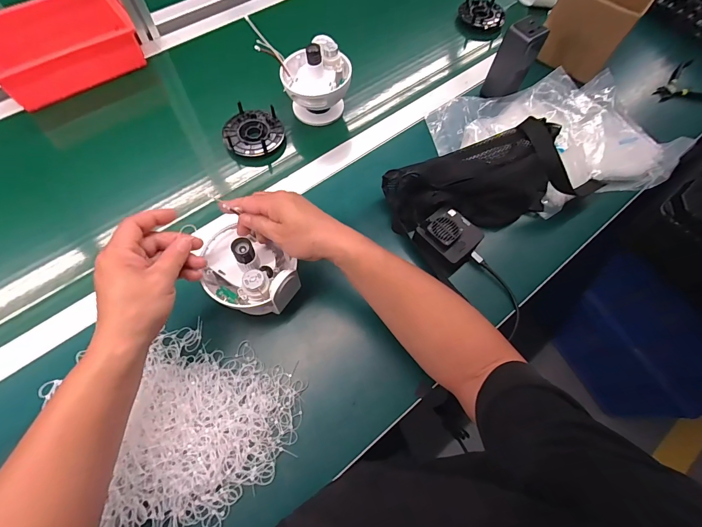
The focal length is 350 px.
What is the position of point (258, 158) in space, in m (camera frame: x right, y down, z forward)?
(-0.155, -0.176, 0.581)

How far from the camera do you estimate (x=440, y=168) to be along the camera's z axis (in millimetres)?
489

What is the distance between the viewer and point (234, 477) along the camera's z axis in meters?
0.388

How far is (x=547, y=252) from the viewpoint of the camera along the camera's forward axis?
1.698 ft

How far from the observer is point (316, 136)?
2.230 feet

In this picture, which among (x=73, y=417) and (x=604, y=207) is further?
(x=604, y=207)

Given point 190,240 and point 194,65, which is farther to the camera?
point 194,65

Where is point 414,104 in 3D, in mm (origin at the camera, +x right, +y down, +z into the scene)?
(125, -314, 683)

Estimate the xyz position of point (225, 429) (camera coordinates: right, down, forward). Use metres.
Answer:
(-0.145, 0.191, 0.398)

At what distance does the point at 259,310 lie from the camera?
0.471 m

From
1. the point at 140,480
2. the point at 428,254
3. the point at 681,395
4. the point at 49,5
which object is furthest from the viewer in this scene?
the point at 681,395

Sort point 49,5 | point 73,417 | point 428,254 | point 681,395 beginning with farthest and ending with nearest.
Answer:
point 681,395
point 49,5
point 428,254
point 73,417

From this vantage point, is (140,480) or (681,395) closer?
(140,480)

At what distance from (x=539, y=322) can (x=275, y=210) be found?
3.564 ft

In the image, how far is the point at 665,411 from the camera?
93.4cm

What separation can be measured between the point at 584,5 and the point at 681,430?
4.027 ft

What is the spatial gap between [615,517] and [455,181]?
0.387m

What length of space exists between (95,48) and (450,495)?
32.18 inches

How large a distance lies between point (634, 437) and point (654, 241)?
2.894 ft

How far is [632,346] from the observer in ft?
2.914

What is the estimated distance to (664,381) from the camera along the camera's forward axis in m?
0.871

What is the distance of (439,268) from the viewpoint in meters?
0.498

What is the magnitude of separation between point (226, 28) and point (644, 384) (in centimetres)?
132.5
